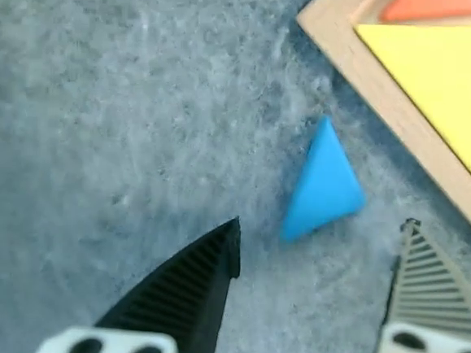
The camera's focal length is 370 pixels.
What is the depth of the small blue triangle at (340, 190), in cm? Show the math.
Physical size ≈ 2.4 cm
Edges: (300, 175), (363, 199)
Size in pixels = √((363 − 300)² + (199 − 175)²) = 67 px
Distance from the camera = focal length × physical size / size in pixels = 370 × 2.4 / 67 = 13.3 cm
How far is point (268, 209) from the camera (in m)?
0.141
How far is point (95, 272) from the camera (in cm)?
15.3
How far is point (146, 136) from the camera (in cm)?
12.9
